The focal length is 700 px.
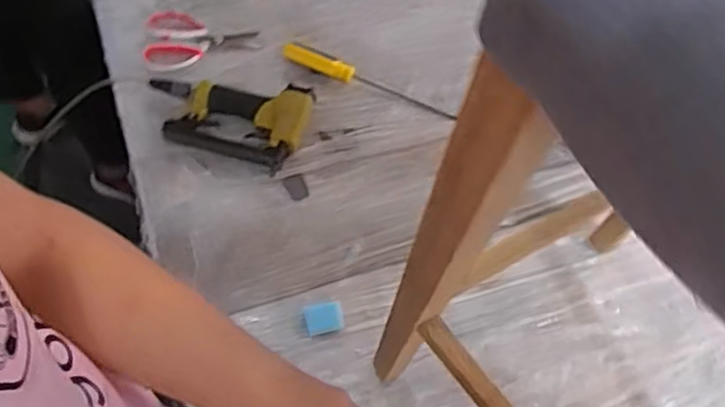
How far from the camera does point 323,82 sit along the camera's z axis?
1.063 meters

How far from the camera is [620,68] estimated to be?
261mm

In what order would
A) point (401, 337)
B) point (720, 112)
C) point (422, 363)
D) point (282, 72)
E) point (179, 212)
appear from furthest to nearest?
1. point (282, 72)
2. point (179, 212)
3. point (422, 363)
4. point (401, 337)
5. point (720, 112)

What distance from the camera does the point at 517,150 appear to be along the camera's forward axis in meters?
0.369

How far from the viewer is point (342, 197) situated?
97.3 centimetres

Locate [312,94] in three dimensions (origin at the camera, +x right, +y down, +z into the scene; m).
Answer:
(-0.072, -0.160, 1.019)

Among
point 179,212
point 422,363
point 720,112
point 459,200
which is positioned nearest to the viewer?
point 720,112

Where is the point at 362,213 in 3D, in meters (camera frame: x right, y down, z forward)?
(0.001, 0.014, 0.962)

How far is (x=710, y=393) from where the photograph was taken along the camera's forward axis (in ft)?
2.855

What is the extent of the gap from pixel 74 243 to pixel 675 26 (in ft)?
1.111

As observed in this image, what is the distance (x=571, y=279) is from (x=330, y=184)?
354 mm

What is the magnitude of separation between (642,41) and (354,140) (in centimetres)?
77.4

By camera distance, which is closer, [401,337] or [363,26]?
[401,337]

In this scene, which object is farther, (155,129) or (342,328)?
(155,129)

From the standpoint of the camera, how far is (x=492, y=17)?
31.8 cm

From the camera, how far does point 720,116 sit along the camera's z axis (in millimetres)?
239

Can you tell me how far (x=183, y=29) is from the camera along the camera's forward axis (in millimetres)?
1097

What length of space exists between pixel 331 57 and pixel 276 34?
4.38 inches

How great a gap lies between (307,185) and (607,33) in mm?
738

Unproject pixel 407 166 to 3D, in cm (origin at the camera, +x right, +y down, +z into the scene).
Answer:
(6.4, -5.2, 99.3)

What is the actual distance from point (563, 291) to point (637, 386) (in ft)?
0.487

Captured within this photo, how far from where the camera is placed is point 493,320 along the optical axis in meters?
0.907

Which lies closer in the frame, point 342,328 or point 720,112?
point 720,112
